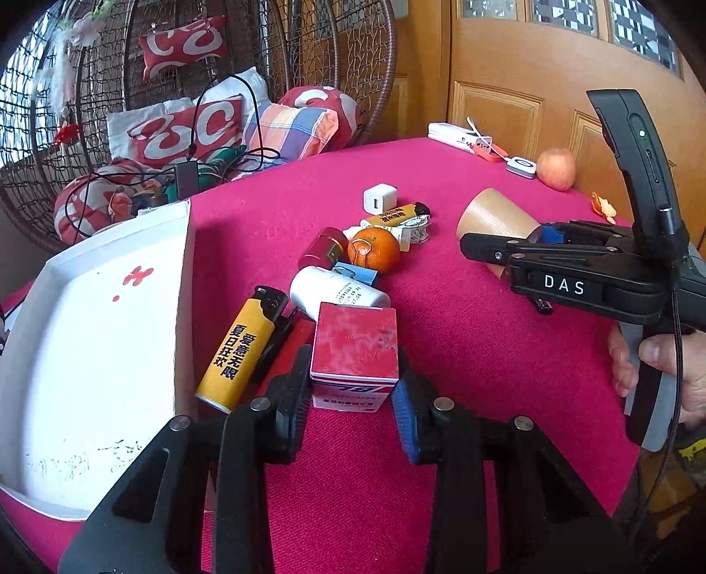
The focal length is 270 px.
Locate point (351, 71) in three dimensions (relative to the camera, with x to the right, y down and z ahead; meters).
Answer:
(0.006, -0.588, 0.563)

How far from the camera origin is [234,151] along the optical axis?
1.947 feet

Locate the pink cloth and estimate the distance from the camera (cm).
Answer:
[441, 331], 17.5 cm

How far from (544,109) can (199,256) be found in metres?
0.666

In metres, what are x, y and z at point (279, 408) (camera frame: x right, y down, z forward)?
(-0.022, 0.036, 0.076)

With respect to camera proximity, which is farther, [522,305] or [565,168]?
[565,168]

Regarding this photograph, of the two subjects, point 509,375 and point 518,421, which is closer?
point 518,421

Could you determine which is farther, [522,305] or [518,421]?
[522,305]

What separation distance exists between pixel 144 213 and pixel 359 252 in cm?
37.7

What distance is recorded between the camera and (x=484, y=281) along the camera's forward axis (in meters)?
0.209

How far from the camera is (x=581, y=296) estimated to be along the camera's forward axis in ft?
0.281

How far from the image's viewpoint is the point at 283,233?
267 millimetres

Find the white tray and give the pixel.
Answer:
(88,353)

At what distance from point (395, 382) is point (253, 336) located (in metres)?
0.081

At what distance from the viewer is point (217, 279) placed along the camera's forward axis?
0.219m

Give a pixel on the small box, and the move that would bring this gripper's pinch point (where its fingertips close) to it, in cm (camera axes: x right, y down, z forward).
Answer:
(353, 349), offset (0.2, -1.2, -2.9)

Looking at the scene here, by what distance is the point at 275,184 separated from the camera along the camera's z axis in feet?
1.205

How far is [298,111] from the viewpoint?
1.548 ft

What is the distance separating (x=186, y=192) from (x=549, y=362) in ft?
1.696

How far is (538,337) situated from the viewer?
16.5cm
